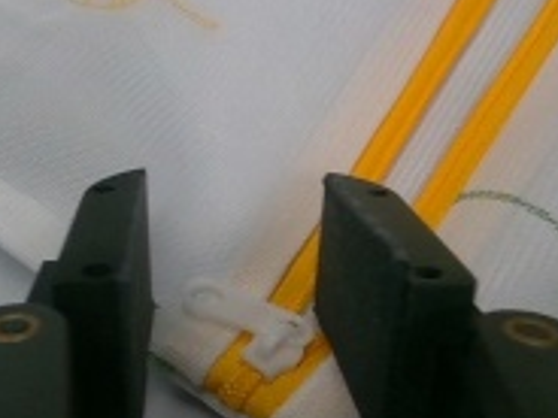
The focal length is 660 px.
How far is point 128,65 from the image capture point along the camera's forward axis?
0.433 feet

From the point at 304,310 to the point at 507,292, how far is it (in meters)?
0.033

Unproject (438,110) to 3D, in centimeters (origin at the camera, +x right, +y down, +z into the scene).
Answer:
(3.0, -1.9, 13.3)

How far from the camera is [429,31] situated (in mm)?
141

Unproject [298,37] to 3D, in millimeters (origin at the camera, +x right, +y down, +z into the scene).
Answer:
(3, -35, 138)

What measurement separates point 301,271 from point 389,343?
0.032 m

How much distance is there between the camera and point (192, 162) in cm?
12.4

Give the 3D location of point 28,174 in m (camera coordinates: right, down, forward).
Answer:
(-0.048, -0.007, 0.121)

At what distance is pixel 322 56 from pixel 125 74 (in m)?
0.040

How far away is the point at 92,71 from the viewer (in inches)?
5.16

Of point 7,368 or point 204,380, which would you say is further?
point 204,380

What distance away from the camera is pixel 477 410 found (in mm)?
73

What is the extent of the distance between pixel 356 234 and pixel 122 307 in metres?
0.033

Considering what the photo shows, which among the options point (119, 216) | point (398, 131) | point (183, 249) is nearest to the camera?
point (119, 216)

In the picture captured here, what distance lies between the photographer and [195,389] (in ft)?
0.333

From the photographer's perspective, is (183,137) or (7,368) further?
(183,137)

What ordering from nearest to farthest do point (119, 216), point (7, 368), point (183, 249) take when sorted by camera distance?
point (7, 368) → point (119, 216) → point (183, 249)

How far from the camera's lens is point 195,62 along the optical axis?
0.438 ft

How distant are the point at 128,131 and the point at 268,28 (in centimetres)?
3.6

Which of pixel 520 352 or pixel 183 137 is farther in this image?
pixel 183 137

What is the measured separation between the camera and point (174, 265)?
4.24 inches

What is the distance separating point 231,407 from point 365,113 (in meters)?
0.063

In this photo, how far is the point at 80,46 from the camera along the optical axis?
0.436 ft
